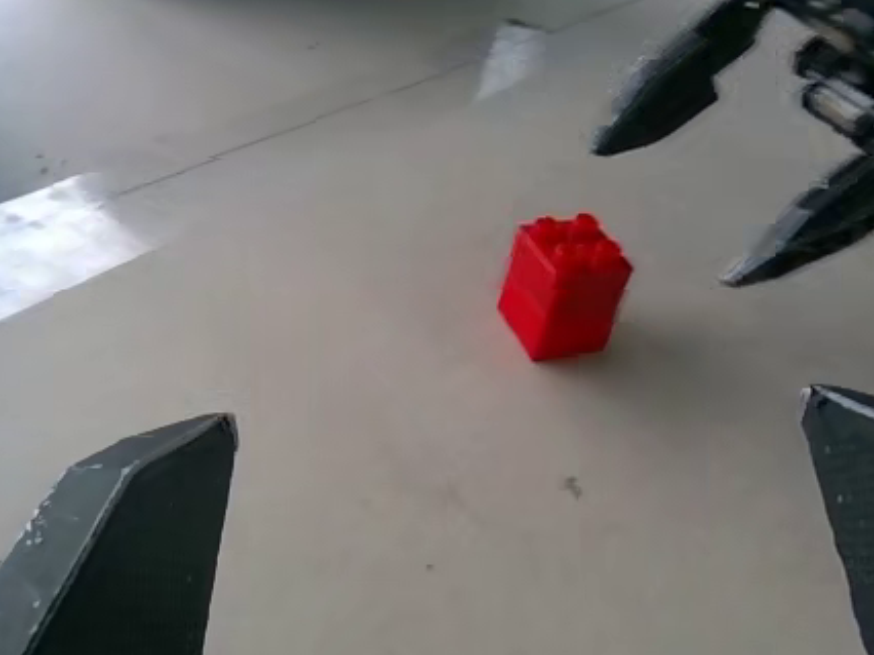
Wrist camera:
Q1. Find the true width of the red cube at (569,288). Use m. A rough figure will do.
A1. 0.04 m

